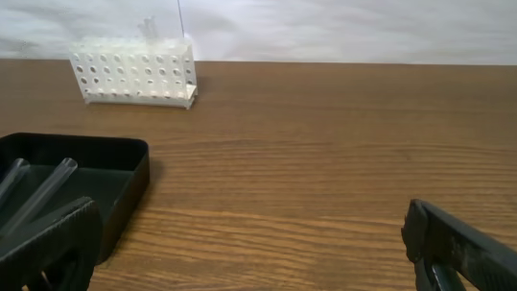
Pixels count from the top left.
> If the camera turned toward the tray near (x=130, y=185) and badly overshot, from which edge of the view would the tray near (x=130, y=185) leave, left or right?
Right
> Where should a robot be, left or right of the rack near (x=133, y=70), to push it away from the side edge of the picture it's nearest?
Left
